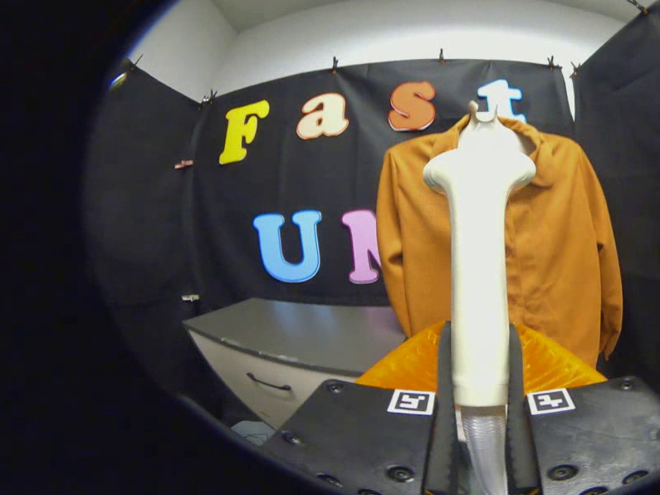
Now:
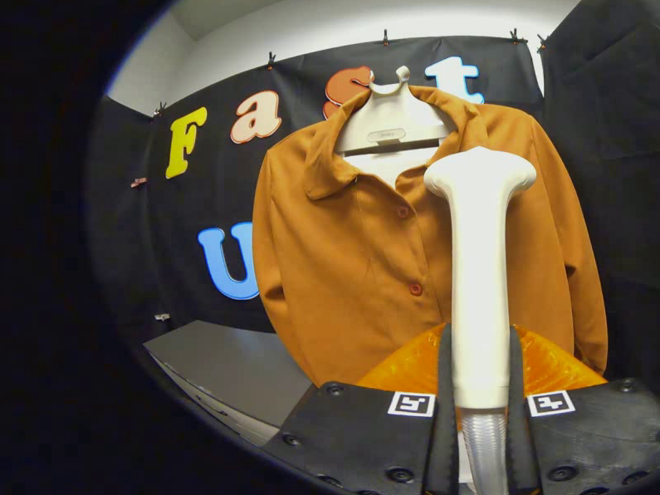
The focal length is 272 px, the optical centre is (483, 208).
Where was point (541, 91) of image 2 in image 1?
[572, 115]
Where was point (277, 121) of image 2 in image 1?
[345, 123]
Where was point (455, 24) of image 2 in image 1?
[500, 46]
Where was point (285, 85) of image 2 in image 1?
[350, 89]
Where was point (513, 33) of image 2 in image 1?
[550, 60]
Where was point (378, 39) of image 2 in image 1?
[435, 57]
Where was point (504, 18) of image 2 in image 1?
[542, 44]
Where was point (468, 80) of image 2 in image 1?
[513, 102]
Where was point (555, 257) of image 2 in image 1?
[592, 237]
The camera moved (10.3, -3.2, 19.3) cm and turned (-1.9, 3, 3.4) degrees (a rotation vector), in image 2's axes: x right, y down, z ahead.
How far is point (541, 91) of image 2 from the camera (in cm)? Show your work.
Match in image 1: (572, 115)
Lens distortion: too large to triangulate
Depth ≈ 106.8 cm
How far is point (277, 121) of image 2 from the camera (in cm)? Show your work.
Match in image 1: (345, 123)
Lens distortion: too large to triangulate
Depth ≈ 74.7 cm
